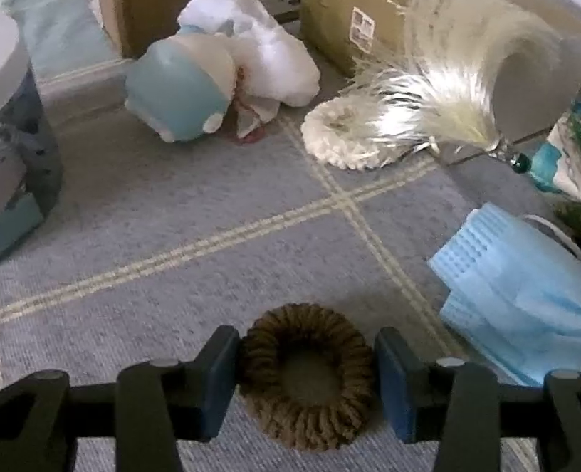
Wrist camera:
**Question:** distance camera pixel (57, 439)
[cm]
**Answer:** approx. 7.6 centimetres

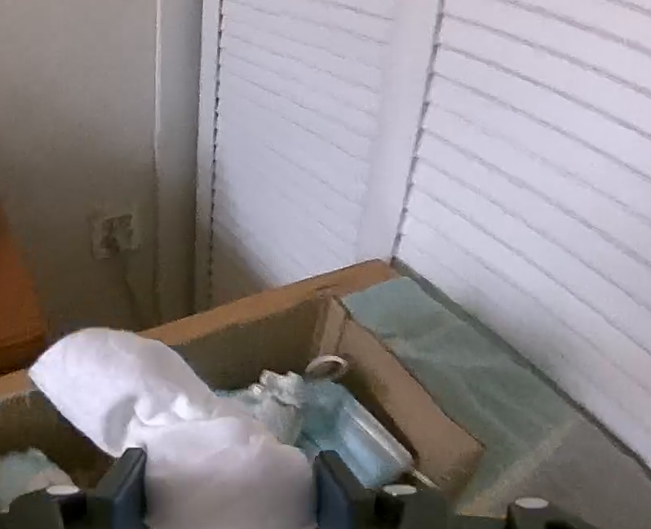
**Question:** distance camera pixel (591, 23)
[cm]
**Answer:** approx. 35.1 centimetres

